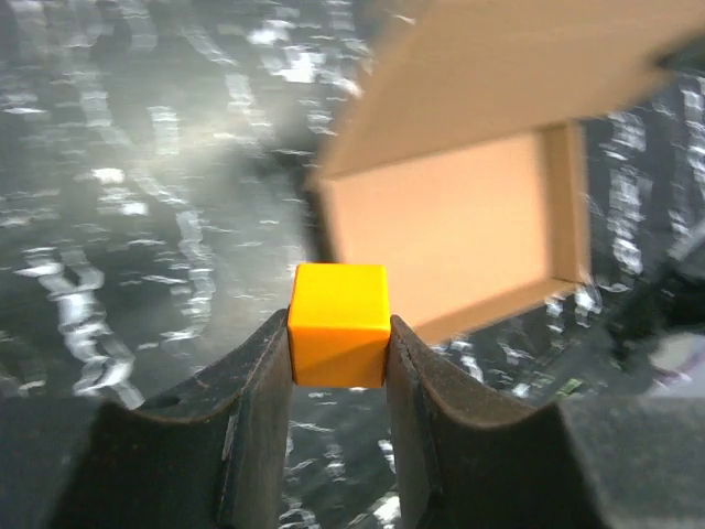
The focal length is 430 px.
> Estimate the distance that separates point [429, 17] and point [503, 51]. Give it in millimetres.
around 52 millimetres
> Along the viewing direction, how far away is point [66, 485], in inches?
around 1.4 inches
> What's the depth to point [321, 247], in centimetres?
around 29.8 centimetres
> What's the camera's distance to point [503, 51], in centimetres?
around 18.0 centimetres
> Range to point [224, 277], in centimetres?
around 27.2 centimetres
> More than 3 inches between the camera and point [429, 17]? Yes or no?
yes
